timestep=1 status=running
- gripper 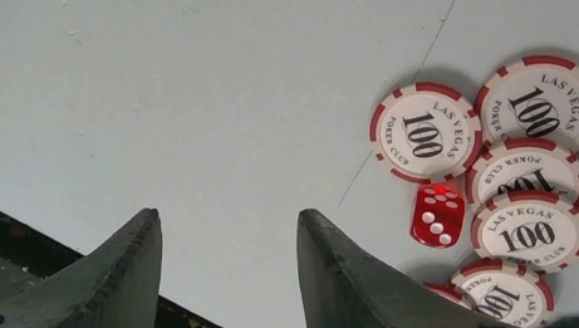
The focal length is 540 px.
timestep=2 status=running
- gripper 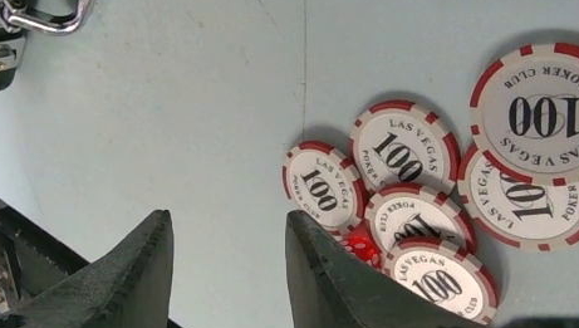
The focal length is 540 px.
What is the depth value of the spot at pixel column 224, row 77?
Looks like 232 millimeters.
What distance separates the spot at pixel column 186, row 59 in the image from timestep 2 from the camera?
Roughly 243 millimeters.
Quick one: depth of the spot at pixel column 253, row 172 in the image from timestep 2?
The depth is 243 millimeters.
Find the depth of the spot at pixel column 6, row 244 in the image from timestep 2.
461 millimeters.
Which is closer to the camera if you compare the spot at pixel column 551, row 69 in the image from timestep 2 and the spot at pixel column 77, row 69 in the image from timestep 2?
The nearer one is the spot at pixel column 551, row 69 in the image from timestep 2.
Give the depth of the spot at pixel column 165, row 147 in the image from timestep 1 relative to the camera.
Roughly 241 millimeters from the viewpoint.
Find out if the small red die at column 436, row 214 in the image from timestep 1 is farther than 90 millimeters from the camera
yes
